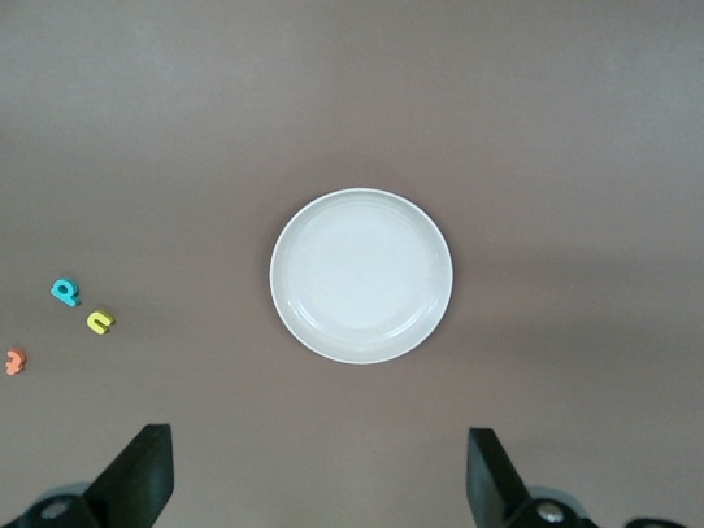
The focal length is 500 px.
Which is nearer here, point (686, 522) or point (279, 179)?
point (279, 179)

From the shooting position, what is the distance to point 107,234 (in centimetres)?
57.4

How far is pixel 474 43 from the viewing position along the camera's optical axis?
0.508m

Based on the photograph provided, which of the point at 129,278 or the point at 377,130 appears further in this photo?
the point at 129,278

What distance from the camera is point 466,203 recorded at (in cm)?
54.8

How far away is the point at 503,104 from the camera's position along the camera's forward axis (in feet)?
1.710

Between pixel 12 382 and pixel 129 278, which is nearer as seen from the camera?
pixel 129 278

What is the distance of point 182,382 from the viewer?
615 millimetres

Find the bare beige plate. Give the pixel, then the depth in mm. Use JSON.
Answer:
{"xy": [361, 275], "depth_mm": 568}

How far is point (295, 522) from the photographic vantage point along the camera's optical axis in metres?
0.656

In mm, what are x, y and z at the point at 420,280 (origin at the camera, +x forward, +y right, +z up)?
(565, 77, -19)

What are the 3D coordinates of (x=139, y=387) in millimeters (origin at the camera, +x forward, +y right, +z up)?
(620, -261, -152)

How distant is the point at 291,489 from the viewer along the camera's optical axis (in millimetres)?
645

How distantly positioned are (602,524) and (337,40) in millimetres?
662

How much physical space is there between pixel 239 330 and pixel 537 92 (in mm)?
422

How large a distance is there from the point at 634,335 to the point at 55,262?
67.7 cm

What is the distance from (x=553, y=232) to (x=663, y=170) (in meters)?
0.131

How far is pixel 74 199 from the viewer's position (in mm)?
565
